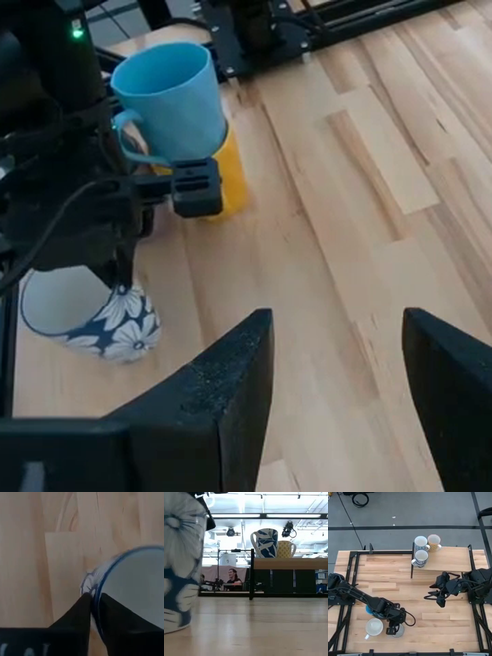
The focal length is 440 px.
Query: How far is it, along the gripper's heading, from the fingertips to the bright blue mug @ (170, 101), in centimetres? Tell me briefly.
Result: Around 28.6 cm to go.
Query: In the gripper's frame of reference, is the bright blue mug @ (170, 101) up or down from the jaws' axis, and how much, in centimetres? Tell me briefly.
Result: 4.1 cm up relative to the gripper axis.
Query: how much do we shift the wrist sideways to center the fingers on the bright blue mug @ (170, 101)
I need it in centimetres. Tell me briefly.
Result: For the bright blue mug @ (170, 101): 11.7 cm to the left.
